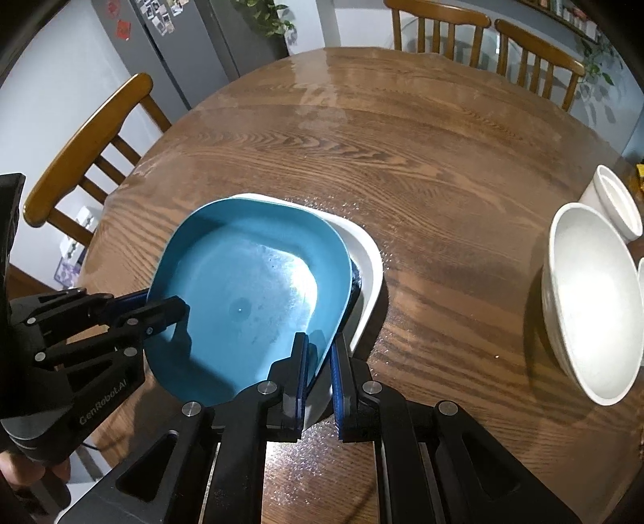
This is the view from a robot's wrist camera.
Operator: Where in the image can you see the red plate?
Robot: red plate not visible
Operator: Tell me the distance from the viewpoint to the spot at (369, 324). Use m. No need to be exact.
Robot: 0.15
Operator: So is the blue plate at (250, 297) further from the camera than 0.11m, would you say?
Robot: yes
